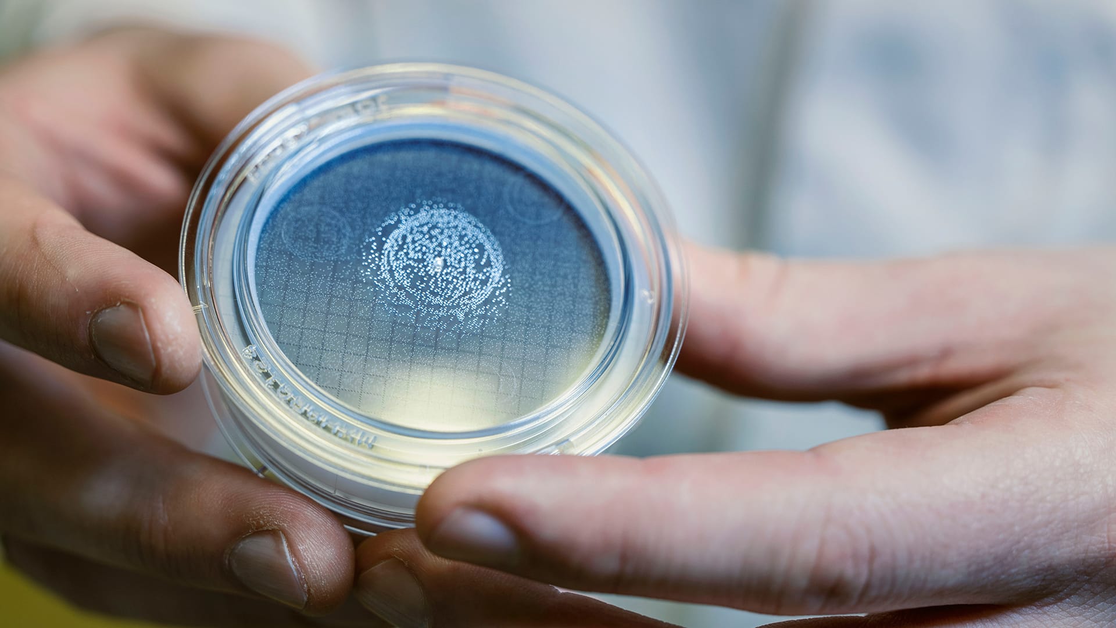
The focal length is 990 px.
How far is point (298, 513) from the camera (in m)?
0.123
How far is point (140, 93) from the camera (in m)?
0.166
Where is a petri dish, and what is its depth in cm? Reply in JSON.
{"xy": [425, 283], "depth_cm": 12.5}
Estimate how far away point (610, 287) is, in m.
0.135
